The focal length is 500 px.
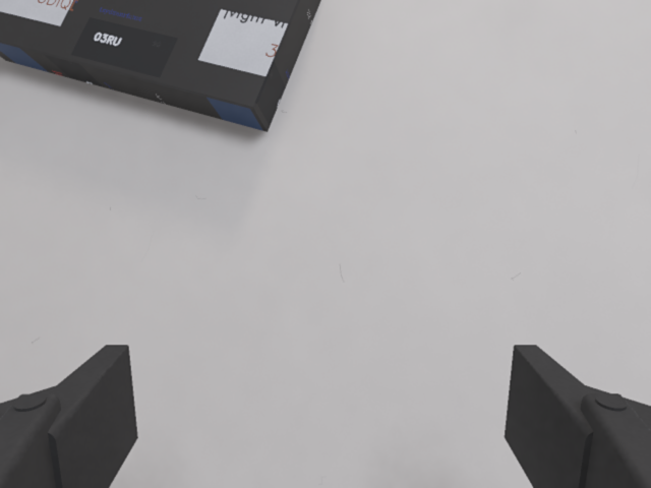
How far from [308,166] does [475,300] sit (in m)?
0.091

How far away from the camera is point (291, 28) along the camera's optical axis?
0.718ft

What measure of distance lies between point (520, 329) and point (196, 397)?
0.131 meters

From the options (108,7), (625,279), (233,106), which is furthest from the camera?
(108,7)

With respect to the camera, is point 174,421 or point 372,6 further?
point 372,6

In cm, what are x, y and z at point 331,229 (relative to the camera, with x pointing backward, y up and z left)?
(-21.3, 0.6, -0.2)

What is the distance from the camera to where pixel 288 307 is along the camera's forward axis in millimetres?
208

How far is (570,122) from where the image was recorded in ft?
0.683

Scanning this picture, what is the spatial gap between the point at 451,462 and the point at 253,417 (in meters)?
0.077

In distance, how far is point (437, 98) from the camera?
0.220 m

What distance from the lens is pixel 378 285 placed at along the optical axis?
20.4 centimetres

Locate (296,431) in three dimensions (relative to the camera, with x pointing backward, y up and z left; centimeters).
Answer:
(-19.5, -7.3, 1.1)

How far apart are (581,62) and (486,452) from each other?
0.165 metres

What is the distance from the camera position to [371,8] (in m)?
0.237

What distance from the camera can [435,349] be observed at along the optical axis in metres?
0.194

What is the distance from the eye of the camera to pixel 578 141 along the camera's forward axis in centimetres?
20.6

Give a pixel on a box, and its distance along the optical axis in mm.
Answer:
(167, 49), 222 mm

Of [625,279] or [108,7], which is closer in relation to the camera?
[625,279]
